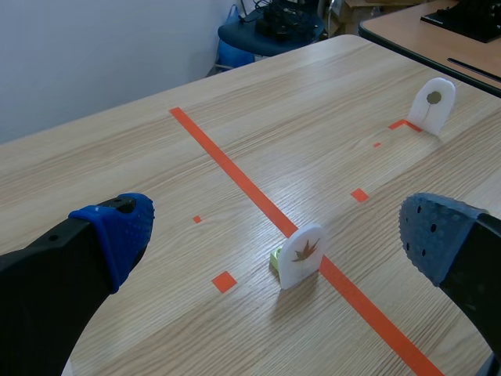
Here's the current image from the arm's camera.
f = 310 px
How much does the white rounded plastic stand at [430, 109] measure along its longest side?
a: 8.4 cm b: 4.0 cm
a
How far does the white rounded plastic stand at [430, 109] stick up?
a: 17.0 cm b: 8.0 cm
b
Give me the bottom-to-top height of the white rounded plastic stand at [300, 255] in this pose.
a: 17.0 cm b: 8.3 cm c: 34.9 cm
b
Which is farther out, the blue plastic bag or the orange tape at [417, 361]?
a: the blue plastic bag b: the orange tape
a
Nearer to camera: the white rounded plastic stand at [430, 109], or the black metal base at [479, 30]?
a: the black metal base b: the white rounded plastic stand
b
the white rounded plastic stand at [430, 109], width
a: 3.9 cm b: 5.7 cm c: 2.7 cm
b
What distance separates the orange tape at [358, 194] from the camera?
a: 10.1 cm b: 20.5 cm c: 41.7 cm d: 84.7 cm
c
